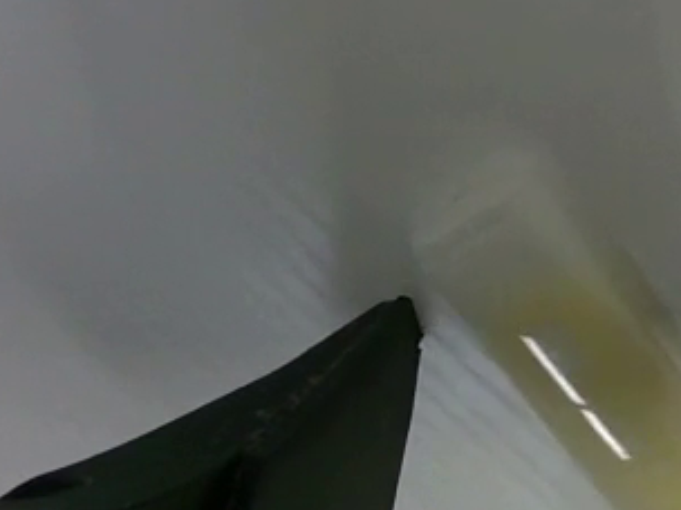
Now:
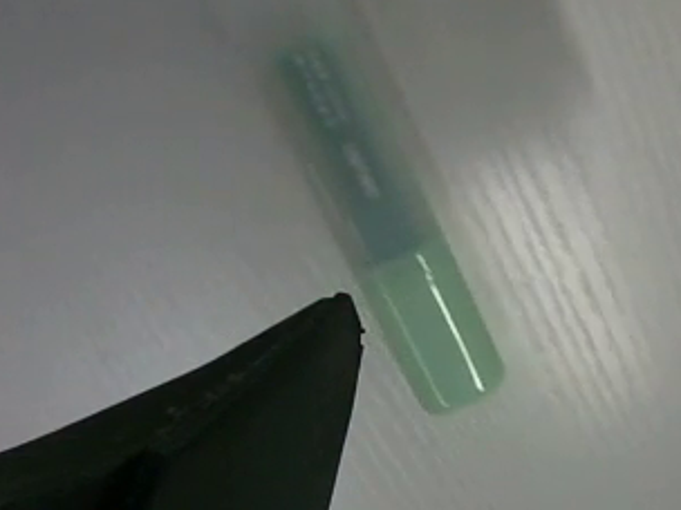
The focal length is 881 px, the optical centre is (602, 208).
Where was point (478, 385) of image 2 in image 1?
out of view
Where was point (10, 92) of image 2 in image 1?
out of view
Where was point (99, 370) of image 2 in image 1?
out of view
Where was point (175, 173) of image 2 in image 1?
out of view
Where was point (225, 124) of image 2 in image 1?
out of view
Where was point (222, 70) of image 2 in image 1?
out of view
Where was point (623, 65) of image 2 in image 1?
out of view
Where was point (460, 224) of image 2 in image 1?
out of view
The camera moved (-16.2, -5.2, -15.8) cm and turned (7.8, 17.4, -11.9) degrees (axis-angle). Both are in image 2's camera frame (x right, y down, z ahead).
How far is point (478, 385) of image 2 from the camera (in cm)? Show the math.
In image 1: out of view, so can't triangulate
Estimated depth ≈ 24.1 cm
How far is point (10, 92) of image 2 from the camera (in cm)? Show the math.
In image 1: out of view, so can't triangulate
Estimated depth ≈ 18.8 cm
